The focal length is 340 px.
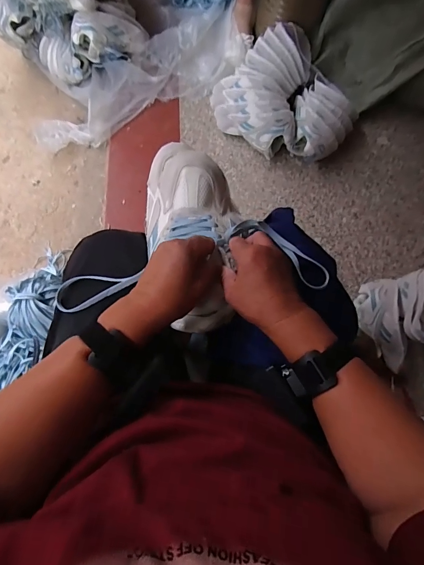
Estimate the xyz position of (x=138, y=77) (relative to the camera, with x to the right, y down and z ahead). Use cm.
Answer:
(-22.6, -63.1, 104.5)

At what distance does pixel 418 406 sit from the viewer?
31.14 inches

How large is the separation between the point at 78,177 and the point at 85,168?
37 mm

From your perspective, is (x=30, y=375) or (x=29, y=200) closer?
(x=30, y=375)

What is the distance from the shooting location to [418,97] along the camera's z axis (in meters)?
1.02

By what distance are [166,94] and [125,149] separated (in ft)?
0.75

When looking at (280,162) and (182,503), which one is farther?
(280,162)

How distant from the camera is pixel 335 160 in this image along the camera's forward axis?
1.02m

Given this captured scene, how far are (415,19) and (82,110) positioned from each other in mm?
1034

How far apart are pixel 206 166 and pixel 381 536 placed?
1.354 ft

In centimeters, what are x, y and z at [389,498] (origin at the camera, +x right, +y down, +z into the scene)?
(13.8, 16.8, 26.5)

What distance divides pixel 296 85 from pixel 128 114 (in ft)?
1.66

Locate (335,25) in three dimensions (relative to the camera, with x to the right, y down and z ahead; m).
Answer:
(0.372, -0.776, 1.026)

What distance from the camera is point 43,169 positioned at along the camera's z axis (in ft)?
3.41

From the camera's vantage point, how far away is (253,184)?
3.259 feet

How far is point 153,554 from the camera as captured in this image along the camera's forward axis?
0.20 meters

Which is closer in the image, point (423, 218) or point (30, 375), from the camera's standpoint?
point (30, 375)

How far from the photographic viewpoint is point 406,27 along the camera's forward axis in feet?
3.28

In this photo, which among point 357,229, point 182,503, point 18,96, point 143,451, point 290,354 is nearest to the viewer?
point 182,503

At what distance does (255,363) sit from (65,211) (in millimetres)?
798

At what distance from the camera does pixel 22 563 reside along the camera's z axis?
18.6 centimetres

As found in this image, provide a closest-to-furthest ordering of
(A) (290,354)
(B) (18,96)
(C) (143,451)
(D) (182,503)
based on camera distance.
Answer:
1. (D) (182,503)
2. (C) (143,451)
3. (A) (290,354)
4. (B) (18,96)

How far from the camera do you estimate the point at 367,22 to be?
100.9 cm
